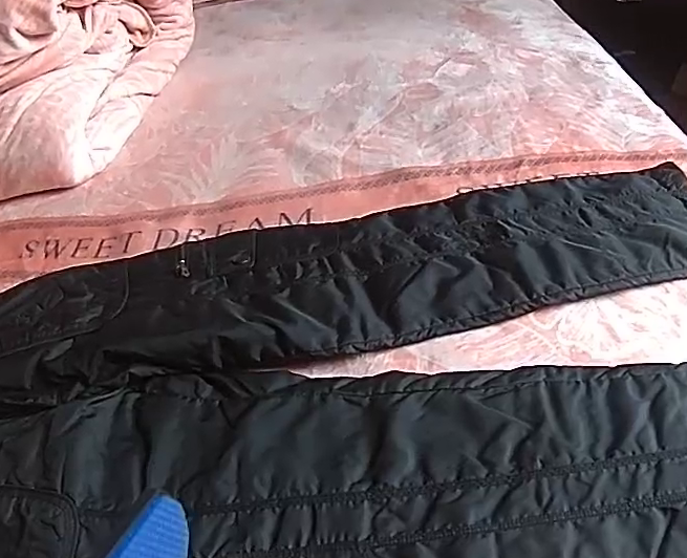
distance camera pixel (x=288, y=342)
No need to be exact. 586mm
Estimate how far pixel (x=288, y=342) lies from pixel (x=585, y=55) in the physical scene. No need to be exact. 850mm
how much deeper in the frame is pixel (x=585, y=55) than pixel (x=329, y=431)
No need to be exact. 567mm
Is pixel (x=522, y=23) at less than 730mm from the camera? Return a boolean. false
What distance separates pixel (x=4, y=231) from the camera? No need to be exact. 864mm
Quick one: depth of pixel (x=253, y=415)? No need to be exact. 538mm
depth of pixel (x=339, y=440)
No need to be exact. 514mm
